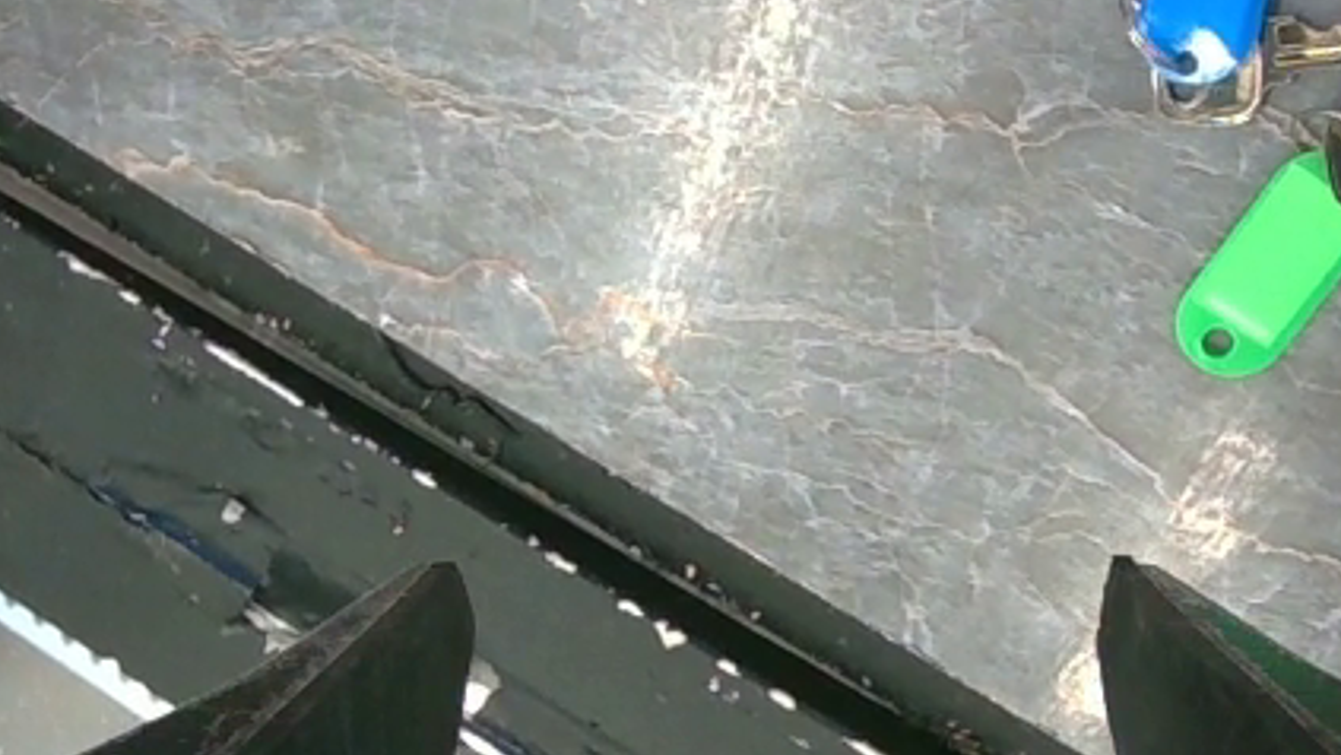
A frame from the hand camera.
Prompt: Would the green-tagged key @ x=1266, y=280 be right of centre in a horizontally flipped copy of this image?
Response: no

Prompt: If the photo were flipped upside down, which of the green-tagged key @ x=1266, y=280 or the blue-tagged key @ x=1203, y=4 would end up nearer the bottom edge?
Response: the blue-tagged key

